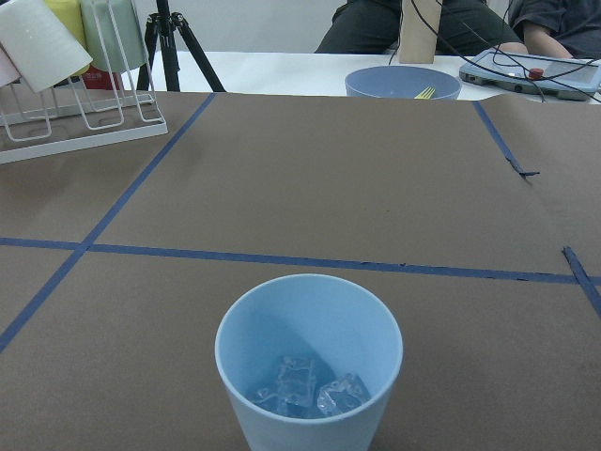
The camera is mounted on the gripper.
Operator: How far does point (6, 401) lie from the point of view of this shot (cm)? A rough figure will do.
Robot: 25 cm
Operator: What distance separates point (433, 386) from the camera (cm)? A rough figure will do.
Robot: 26 cm
Operator: How far is point (568, 150) located from point (6, 401) (cm)? A rough figure will do.
Robot: 58 cm
Operator: Answer this for the image: point (156, 93) closer to the camera than point (508, 376)?
Robot: no
Operator: Point (508, 376) to point (78, 325), how far (cm)? A rough figure will do.
Robot: 28 cm
Operator: When you look at this picture and think about how far things are from the camera, which would you say is nearer, point (431, 64) or point (78, 325)?
Robot: point (78, 325)
